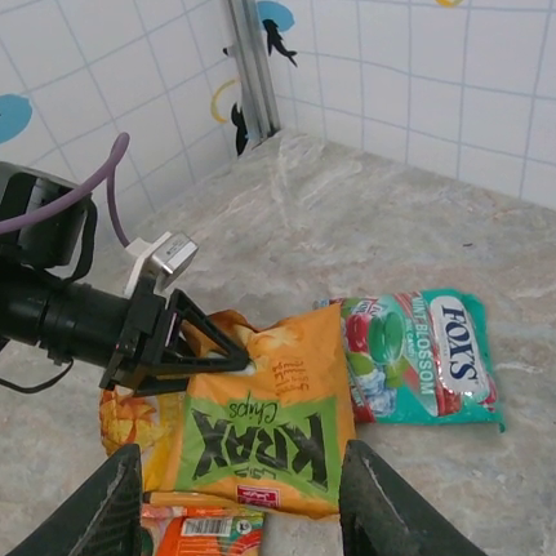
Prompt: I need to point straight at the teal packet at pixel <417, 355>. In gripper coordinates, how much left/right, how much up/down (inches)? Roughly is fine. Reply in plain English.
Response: Move the gripper 6 inches to the right and 6 inches down.

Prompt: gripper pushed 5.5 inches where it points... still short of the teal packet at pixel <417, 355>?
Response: yes

